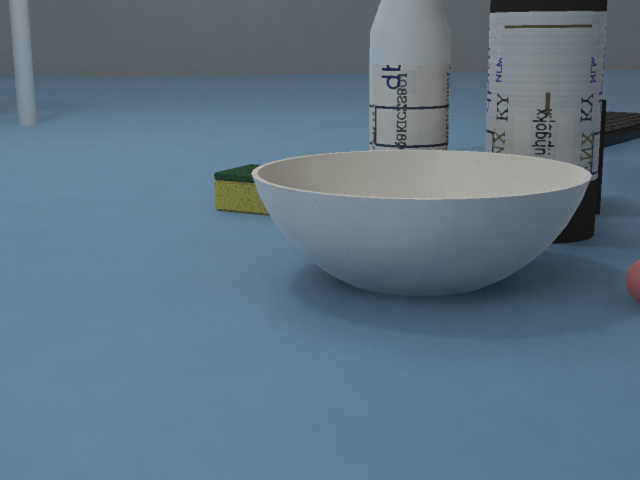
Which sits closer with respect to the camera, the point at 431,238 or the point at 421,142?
the point at 431,238

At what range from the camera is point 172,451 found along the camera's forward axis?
31.3 centimetres

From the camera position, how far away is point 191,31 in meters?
3.187

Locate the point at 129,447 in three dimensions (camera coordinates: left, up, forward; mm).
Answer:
(65, -71, 317)

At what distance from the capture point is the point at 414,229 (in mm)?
441

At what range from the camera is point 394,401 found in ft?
1.162

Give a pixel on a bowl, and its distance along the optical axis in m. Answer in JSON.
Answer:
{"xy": [420, 228], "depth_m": 0.440}

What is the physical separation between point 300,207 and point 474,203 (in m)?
0.087

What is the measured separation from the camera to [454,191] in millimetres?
600

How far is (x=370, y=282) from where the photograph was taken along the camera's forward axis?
0.484 meters

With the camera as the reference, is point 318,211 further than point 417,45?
No

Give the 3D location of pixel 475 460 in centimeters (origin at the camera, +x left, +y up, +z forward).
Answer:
(-5.1, -7.3, 30.5)

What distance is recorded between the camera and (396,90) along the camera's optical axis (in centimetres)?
67.0

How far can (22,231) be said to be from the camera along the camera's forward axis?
2.193 ft

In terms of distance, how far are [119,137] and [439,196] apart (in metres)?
0.772

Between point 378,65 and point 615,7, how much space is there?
113.14 inches

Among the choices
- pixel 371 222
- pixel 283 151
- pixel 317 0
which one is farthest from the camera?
pixel 317 0

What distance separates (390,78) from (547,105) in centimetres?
12.4
